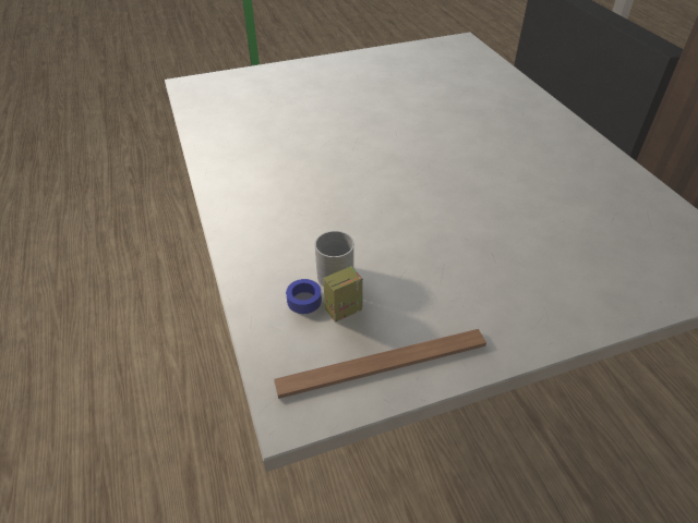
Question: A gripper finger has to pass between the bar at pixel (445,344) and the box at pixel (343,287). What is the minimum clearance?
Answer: 6.9 cm

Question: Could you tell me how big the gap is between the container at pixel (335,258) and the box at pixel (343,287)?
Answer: 1.9 cm

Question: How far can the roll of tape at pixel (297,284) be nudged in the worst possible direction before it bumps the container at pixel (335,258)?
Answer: 1.2 cm

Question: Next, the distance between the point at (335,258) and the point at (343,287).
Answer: 5.2 cm

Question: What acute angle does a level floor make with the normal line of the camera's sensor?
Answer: 44 degrees

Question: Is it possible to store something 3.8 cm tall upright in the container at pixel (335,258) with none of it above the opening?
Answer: Yes

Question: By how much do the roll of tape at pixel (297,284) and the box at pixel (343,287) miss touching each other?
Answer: 0.9 cm

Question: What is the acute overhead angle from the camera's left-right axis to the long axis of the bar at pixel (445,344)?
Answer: 16 degrees

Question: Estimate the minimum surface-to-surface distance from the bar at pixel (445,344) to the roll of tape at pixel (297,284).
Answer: 9.4 cm

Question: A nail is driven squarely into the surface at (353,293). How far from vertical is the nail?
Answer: 90 degrees

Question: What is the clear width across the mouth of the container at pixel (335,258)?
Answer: 5.0 cm

